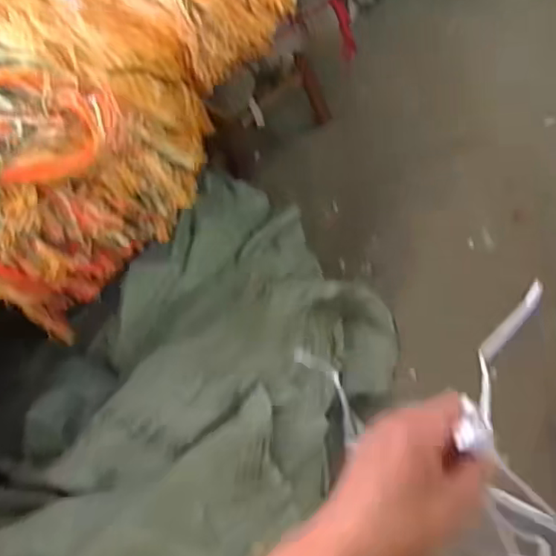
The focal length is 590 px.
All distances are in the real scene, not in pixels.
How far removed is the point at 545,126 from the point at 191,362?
1.046 metres

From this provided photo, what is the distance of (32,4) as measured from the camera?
2.795 ft

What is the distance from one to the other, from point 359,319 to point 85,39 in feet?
2.565

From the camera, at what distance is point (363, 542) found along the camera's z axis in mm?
345

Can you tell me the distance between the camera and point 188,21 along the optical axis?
878 mm

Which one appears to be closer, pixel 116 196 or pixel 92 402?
pixel 116 196

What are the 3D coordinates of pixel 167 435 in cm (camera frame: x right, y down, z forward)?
(-17.4, 25.0, 107.4)

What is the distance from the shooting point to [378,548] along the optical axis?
34.6cm

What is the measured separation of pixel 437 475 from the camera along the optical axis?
0.353 metres

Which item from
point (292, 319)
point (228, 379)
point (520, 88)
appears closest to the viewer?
point (228, 379)

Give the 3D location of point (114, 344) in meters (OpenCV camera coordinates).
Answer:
(-0.301, 0.116, 1.206)

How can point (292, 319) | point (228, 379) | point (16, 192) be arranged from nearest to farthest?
1. point (16, 192)
2. point (228, 379)
3. point (292, 319)

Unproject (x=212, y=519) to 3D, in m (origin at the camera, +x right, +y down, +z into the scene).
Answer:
(-0.096, 0.373, 1.049)

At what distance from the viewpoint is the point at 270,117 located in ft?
5.045

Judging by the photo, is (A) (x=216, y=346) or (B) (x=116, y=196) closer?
(B) (x=116, y=196)

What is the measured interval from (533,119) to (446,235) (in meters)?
0.390

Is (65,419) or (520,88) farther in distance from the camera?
(520,88)

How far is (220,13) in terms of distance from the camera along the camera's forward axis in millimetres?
880

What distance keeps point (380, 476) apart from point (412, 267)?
45.58 inches

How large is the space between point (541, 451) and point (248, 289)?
0.666m

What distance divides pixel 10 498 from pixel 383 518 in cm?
98.4

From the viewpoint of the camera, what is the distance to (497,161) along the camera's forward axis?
1461 millimetres

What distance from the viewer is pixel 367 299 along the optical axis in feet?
4.323
